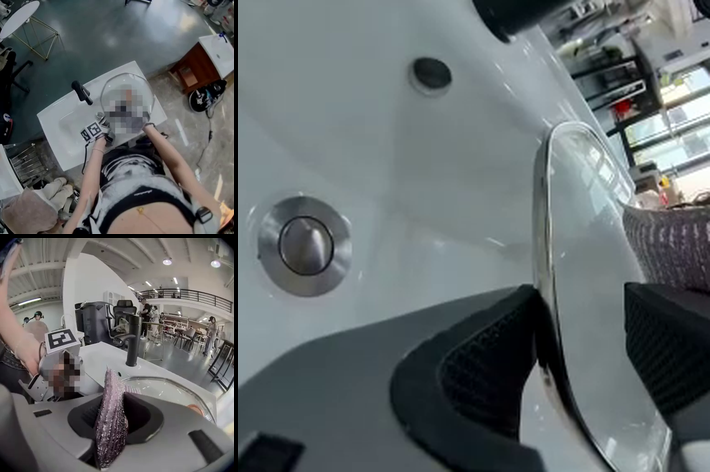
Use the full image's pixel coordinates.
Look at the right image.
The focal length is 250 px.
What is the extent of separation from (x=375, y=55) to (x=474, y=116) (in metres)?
0.057

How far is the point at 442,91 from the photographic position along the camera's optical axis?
0.356 ft

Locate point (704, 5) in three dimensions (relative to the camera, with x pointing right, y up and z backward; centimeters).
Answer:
(6.7, 7.2, -3.2)

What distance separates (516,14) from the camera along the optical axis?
0.106m

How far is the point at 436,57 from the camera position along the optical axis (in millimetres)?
104

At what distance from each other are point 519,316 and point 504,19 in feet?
0.500

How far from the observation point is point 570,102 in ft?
0.692

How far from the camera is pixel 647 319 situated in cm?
7.4

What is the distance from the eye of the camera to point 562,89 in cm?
20.2

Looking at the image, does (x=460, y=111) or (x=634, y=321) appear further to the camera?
(x=460, y=111)

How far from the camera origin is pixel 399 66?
91 millimetres

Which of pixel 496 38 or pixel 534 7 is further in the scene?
pixel 496 38

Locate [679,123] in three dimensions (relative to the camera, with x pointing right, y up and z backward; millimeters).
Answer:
(3451, 1844, -2953)

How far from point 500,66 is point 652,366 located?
179 millimetres

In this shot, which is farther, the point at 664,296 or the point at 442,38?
the point at 442,38

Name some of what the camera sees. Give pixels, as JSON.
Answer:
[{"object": "lid", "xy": [585, 230]}]

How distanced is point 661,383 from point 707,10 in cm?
13.5

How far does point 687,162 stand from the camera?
9.177 feet
